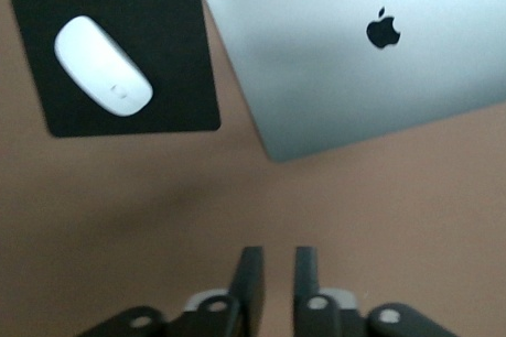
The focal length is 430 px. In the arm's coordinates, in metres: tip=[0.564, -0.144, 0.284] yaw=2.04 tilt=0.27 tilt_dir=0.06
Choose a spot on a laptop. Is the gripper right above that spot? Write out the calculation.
Laptop: pixel (398, 17)
Going straight down, the gripper lands at: (325, 79)
Offset right in the image ~ 0.070 m
Offset up in the image ~ 0.060 m
Image right, in the arm's axes = (cos(yaw), sin(yaw)) = (cos(2.04), sin(2.04)) = (-0.452, 0.892)
Image up, in the arm's axes = (-sin(yaw), cos(yaw)) = (-0.892, -0.452)
Move = offset right * image right + offset up * image up = 0.070 * (-0.452, 0.892) + 0.060 * (-0.892, -0.452) = (-0.085, 0.035) m
Goal = tip + move = (0.564, -0.144) + (-0.085, 0.035) = (0.479, -0.109) m
Distance to move = sqrt((-0.085)**2 + 0.035**2) = 0.092 m
Lined up (within 0.02 m)? 0.092 >= 0.02, so no
